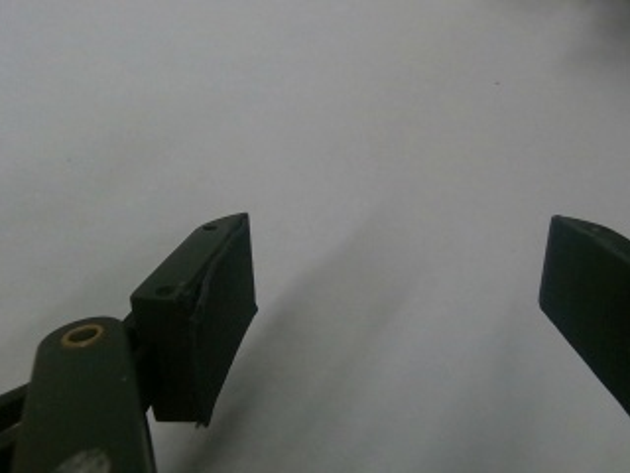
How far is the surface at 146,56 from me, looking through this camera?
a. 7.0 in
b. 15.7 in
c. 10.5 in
a
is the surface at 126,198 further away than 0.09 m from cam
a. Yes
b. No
a
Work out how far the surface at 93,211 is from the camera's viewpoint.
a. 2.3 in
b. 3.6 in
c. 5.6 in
c
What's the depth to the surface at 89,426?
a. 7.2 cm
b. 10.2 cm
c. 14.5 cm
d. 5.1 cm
d
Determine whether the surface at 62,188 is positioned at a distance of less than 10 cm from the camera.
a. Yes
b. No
b
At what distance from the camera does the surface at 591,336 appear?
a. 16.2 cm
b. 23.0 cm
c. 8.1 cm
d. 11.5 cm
c
